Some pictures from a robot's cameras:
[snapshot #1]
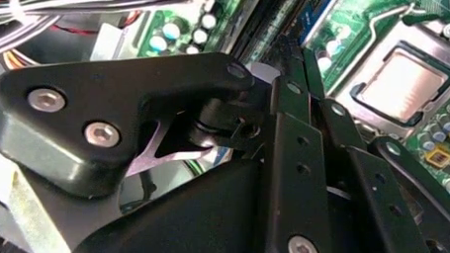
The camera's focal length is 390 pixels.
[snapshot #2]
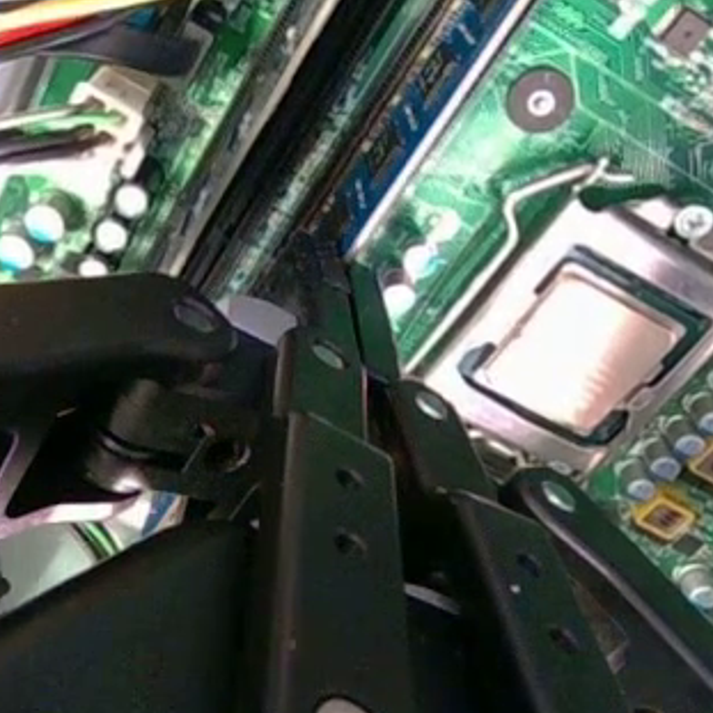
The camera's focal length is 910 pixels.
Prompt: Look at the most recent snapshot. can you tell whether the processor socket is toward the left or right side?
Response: right

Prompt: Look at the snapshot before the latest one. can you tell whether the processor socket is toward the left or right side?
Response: right

